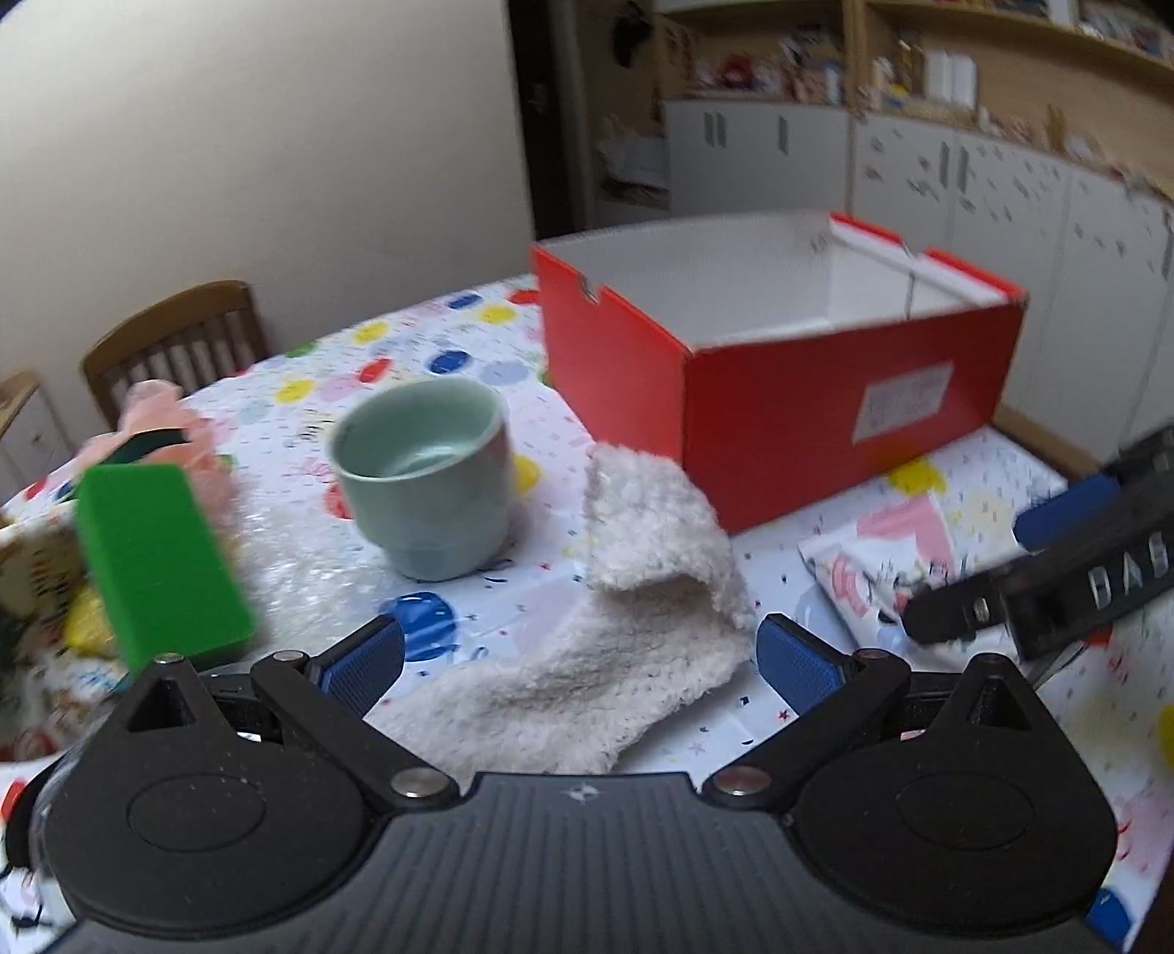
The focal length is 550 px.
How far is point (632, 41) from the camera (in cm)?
231.0
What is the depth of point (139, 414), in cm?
25.9
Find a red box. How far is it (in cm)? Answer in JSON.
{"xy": [792, 356], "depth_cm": 20.9}
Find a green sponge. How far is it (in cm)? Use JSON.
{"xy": [165, 584], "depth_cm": 19.7}
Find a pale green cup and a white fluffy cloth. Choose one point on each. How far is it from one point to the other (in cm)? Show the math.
Pale green cup: pixel (389, 445), depth ≈ 28.4 cm
White fluffy cloth: pixel (662, 627), depth ≈ 19.5 cm
Gap in the image plane ≈ 15.2 cm
Depth gap = 28.4 - 19.5 = 8.9 cm
Straight-line distance = sqrt(gap in the image plane^2 + depth gap^2) = sqrt(15.2^2 + 8.9^2) = 17.6 cm
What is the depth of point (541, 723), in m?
0.19
